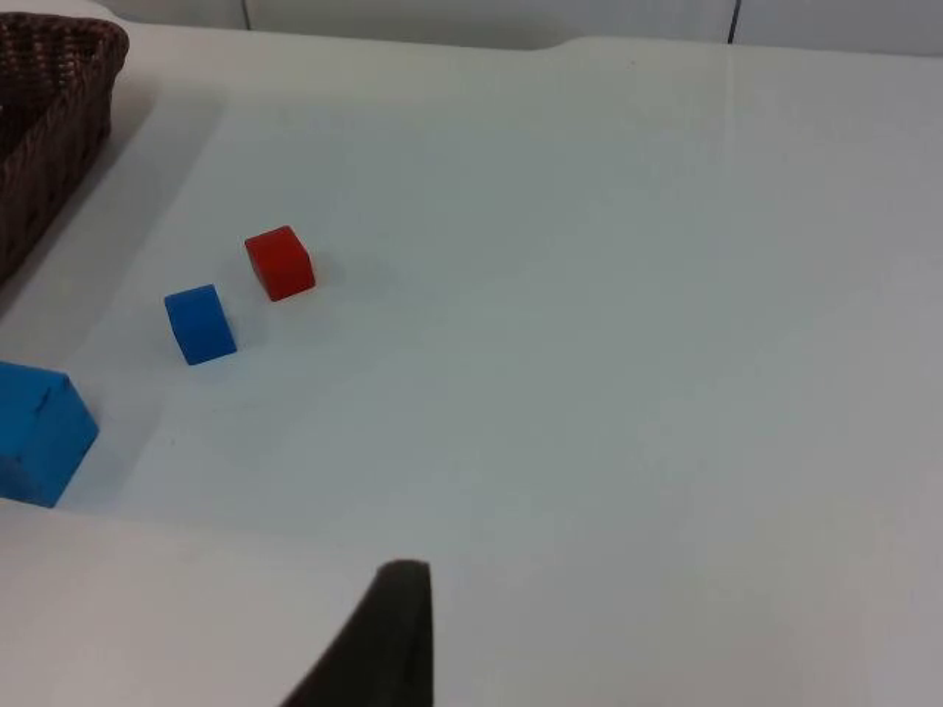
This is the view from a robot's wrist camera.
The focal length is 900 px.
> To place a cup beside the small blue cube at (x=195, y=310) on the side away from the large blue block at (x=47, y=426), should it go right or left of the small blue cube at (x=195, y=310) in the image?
right
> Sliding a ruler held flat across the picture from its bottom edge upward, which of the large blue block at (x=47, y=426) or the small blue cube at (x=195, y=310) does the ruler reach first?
the large blue block
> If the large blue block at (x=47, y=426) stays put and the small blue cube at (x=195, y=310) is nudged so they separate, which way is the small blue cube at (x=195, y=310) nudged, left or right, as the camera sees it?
right
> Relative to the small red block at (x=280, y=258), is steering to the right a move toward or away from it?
away from
